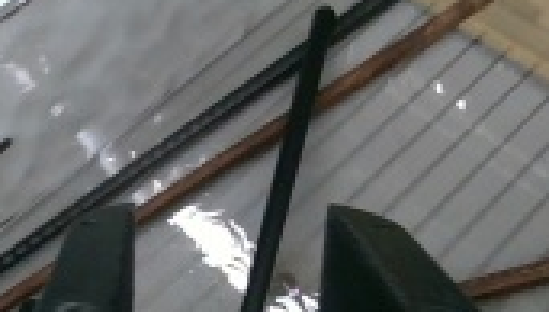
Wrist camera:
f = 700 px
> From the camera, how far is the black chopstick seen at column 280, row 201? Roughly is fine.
20 centimetres from the camera.
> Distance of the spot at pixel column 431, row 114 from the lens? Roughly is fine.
Maybe 24 centimetres.
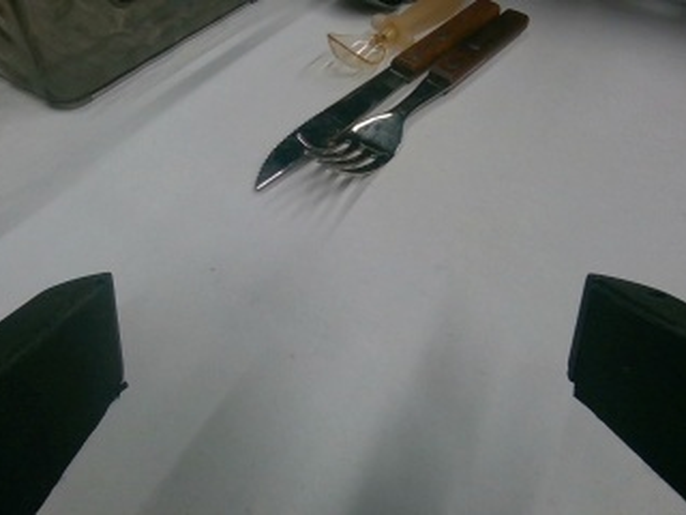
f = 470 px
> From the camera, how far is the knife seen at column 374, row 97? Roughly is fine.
22 centimetres from the camera.
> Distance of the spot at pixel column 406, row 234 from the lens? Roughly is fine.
Maybe 17 centimetres.
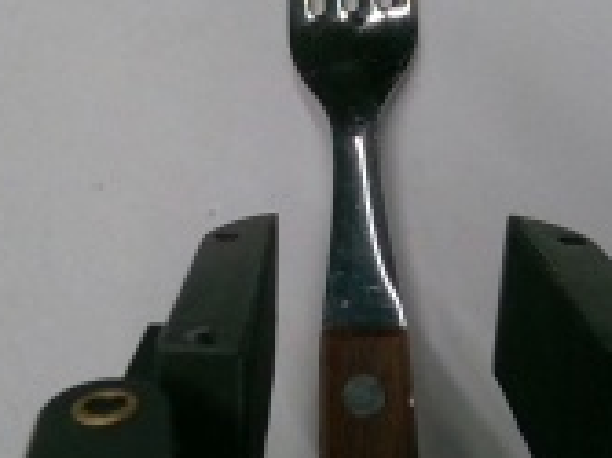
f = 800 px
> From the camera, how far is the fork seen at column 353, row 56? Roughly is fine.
14 centimetres from the camera.
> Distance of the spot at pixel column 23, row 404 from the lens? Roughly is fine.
Maybe 13 centimetres.
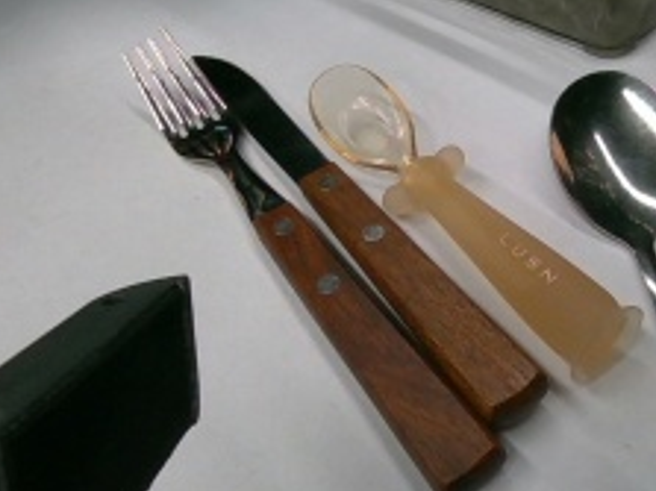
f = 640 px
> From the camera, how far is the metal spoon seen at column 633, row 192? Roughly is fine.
16 centimetres from the camera.
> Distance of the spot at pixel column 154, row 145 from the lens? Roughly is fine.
Maybe 24 centimetres.
